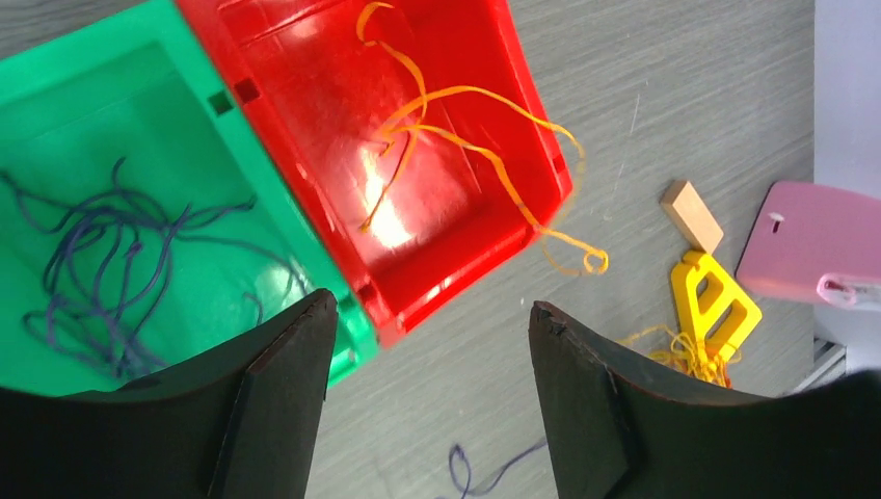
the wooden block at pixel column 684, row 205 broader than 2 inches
no

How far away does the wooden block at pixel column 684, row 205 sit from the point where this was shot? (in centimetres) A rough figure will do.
37 centimetres from the camera.

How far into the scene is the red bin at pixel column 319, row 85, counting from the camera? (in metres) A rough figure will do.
About 0.24 metres.

